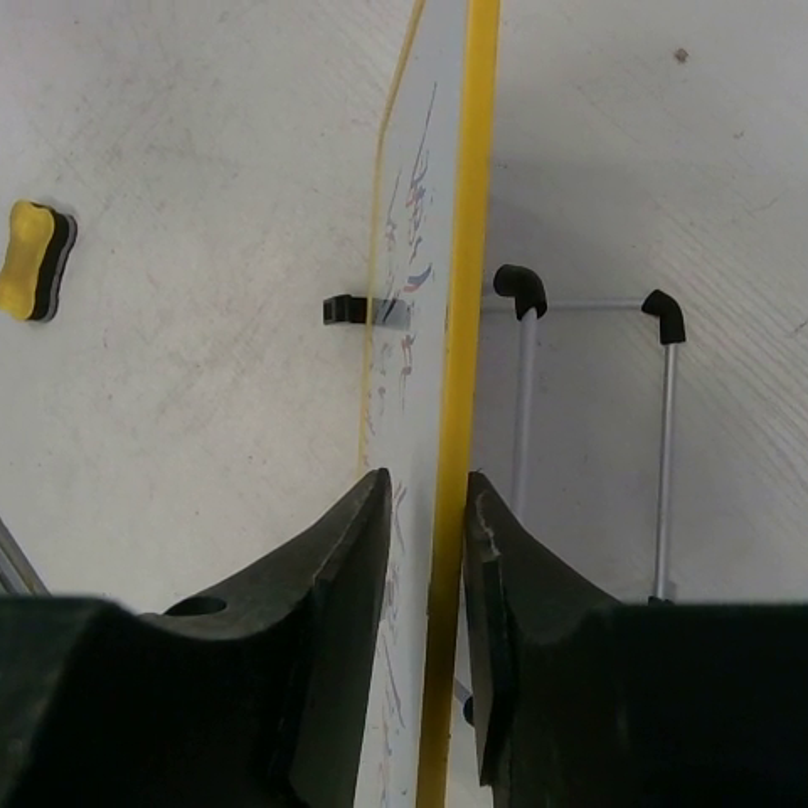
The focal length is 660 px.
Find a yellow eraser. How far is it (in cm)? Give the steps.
Position in the image: (24, 293)
Edges: (18, 319), (48, 207)
Span in the image = sqrt((48 - 18)^2 + (319 - 207)^2) = 116 px
Physical span ≈ 7.3 cm
Depth = focal length * physical span / span in the image = 660 * 7.3 / 116 = 41.5 cm
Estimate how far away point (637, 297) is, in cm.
29.7
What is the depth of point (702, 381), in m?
0.29
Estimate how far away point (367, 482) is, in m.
0.14
